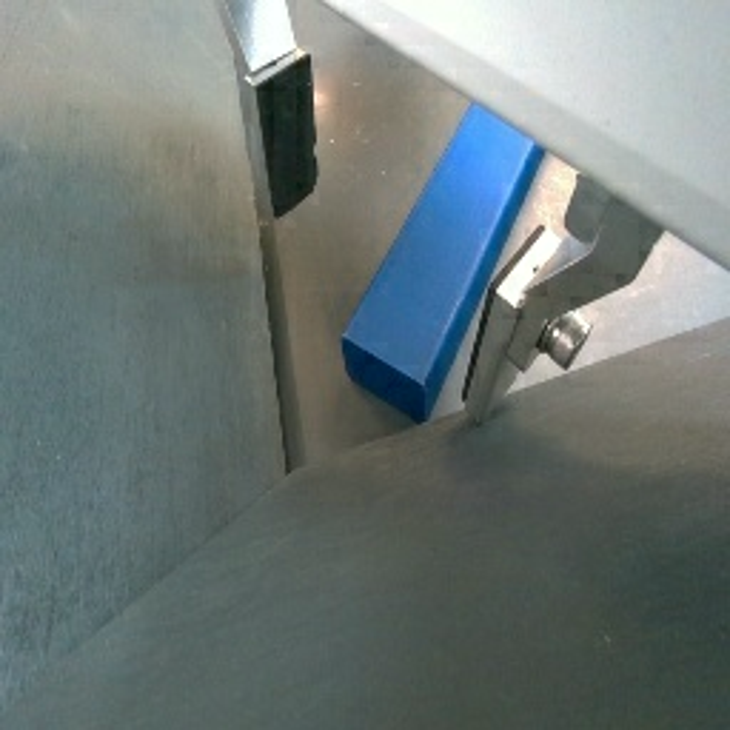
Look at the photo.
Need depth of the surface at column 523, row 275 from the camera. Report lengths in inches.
4.1

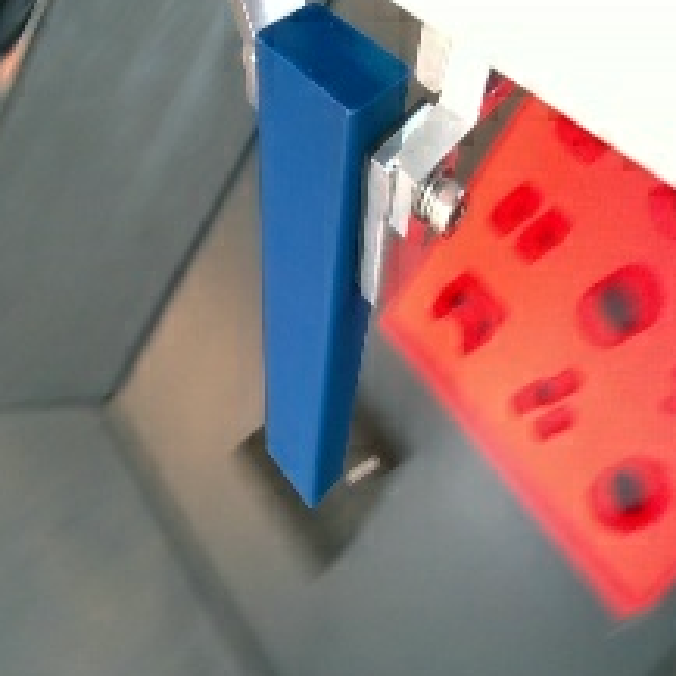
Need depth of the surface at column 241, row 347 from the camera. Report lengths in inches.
20.3

